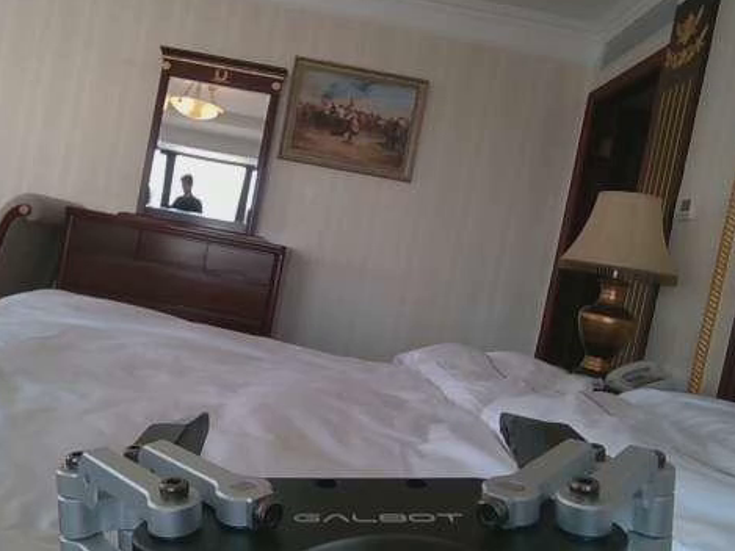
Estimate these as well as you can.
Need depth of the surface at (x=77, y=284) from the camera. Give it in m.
The camera is 3.08 metres from the surface at (x=77, y=284).
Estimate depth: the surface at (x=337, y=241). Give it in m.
Close to 3.67 metres.
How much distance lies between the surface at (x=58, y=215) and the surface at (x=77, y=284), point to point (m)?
Roughly 0.36 metres in a straight line.
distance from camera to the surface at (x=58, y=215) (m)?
3.03 metres.
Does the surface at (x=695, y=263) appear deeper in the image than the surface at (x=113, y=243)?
no
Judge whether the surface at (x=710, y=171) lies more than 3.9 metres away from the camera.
no
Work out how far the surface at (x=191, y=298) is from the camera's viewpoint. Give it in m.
The camera is 3.13 metres from the surface at (x=191, y=298).
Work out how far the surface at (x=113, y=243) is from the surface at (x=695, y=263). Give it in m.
Roughly 2.64 metres in a straight line.
